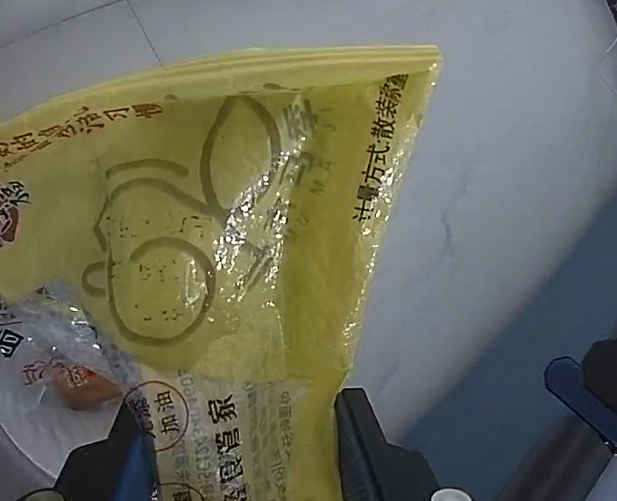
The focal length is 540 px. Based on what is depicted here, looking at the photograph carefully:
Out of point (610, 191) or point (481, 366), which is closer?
point (481, 366)

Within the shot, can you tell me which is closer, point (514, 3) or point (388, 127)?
point (388, 127)

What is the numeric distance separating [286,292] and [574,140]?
1.01 meters

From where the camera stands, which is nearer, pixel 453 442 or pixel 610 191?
pixel 453 442

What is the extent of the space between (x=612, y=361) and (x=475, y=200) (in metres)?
0.62

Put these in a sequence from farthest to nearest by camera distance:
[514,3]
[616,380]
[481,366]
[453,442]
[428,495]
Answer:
[514,3], [481,366], [453,442], [616,380], [428,495]

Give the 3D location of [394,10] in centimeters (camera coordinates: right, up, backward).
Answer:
(12.8, 33.6, -70.0)

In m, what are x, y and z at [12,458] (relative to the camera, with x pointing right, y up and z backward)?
(-0.142, -0.102, -0.220)

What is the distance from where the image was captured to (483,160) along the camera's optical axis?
2.510 feet

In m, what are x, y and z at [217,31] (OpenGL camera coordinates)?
(-0.094, 0.240, -0.551)

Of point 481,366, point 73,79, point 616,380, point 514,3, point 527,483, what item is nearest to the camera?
point 616,380

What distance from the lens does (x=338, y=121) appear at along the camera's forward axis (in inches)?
4.39

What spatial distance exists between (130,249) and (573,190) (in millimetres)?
992

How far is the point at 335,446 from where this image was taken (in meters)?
0.11

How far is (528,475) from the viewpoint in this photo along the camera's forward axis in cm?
41.0

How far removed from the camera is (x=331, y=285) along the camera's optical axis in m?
0.11

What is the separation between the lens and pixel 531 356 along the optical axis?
0.61 metres

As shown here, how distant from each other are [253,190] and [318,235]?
0.02 meters

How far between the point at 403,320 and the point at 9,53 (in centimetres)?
52.7

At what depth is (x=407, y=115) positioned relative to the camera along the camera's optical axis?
11.3 cm

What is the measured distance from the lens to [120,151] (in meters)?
0.10

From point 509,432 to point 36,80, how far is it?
1.883 feet

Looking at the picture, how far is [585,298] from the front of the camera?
0.66 m
